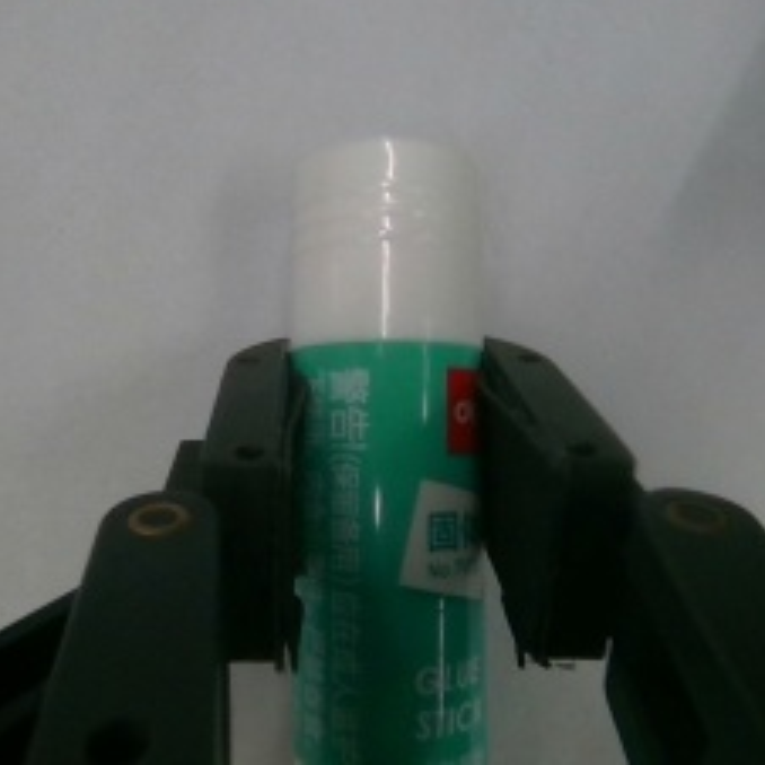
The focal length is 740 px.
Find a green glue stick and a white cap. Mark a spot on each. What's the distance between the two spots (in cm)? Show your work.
Green glue stick: at (387, 336), depth ≈ 7.8 cm
White cap: at (387, 198), depth ≈ 8.0 cm
Offset across the image ≈ 1.5 cm
Depth offset = 8.0 - 7.8 = 0.2 cm
Total distance = √(offset across the image² + depth offset²) = √(1.5² + 0.2²) = 1.5 cm
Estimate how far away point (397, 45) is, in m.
0.12
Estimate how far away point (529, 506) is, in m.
0.07
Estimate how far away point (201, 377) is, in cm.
11.4
